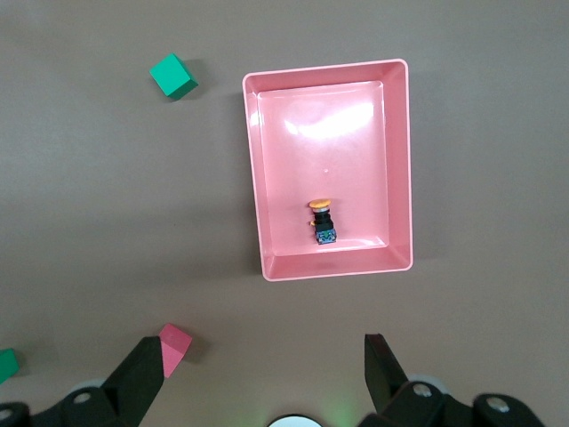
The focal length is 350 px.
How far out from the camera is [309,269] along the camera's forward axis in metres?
0.58

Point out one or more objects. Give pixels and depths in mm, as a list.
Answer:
- pink tray (398, 160): 560 mm
- button (324, 221): 609 mm

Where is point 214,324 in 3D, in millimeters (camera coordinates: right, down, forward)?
(-143, 218, 684)

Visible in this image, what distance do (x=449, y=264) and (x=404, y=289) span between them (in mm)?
97

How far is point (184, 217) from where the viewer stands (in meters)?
0.64

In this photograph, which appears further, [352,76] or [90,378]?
[90,378]

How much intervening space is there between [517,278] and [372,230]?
29.7 centimetres

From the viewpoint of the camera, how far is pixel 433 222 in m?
0.63

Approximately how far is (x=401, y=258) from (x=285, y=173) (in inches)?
9.77

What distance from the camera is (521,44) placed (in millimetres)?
571

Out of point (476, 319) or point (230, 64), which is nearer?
point (230, 64)

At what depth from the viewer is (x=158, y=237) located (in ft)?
2.14

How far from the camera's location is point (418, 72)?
1.915 feet

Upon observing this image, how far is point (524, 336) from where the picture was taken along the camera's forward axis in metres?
0.68

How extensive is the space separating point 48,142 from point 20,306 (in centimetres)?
33.7

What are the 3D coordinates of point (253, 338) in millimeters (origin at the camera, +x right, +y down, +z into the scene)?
(-65, 248, 688)

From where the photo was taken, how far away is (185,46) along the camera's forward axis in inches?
22.98

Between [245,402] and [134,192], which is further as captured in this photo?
[245,402]
